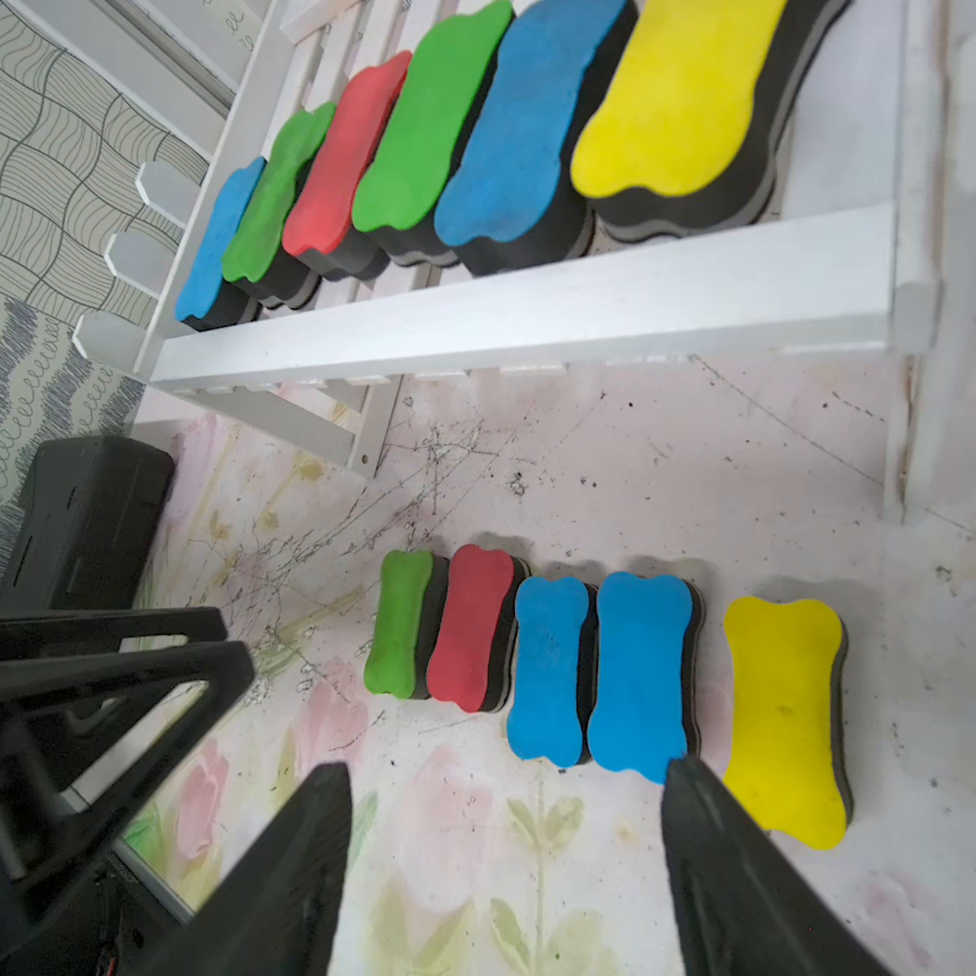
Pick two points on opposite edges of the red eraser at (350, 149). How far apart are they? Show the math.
Physical span ≈ 6.9 cm
Edges: (307, 250), (391, 57)
Apparent span = √((391 - 307)² + (250 - 57)²) = 210 px
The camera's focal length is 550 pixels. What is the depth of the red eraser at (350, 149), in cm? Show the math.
Depth = focal length · physical span / apparent span = 550 · 6.9 / 210 = 18.1 cm
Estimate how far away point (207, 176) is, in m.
0.27
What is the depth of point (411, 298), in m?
0.15
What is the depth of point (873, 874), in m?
0.17
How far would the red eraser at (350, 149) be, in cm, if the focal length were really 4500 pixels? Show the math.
Depth = focal length · physical span / apparent span = 4500 · 6.9 / 210 = 147.9 cm
